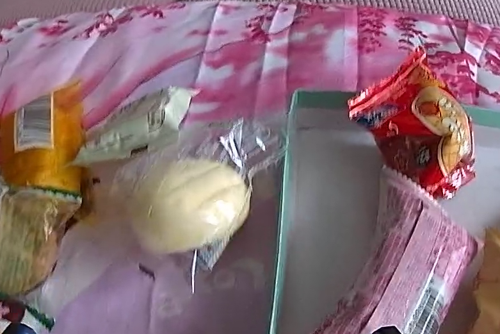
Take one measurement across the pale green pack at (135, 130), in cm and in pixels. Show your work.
Physical size ~ 6.9 cm
Edges: (76, 158), (189, 105)
Size in pixels = sqrt((189 - 76)**2 + (158 - 105)**2) = 125 px
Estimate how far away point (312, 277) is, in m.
0.184
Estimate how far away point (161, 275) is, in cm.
19.8
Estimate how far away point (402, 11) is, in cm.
30.2
